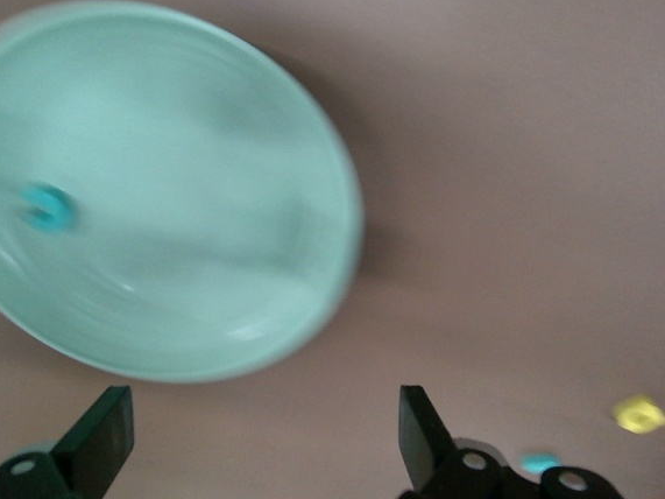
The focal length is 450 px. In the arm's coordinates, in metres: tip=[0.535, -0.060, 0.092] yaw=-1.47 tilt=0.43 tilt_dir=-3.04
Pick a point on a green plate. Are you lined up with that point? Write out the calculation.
Green plate: at (141, 189)
Spot straight below the gripper: (275, 255)
Gap right in the image: about -0.066 m
Gap up in the image: about 0.040 m
Image right, in the arm's axes = (cos(yaw), sin(yaw)) = (cos(-1.47), sin(-1.47)) = (0.101, -0.995)
Image up, in the arm's axes = (-sin(yaw), cos(yaw)) = (0.995, 0.101)
Move = gap right * image right + gap up * image up = -0.066 * (0.101, -0.995) + 0.040 * (0.995, 0.101) = (0.033, 0.070) m
Target = tip + move = (0.535, -0.060) + (0.033, 0.070) = (0.568, 0.010) m
Length of the move = sqrt(0.033^2 + 0.070^2) = 0.077 m
Lined up (within 0.02 m)? 0.077 >= 0.02, so no
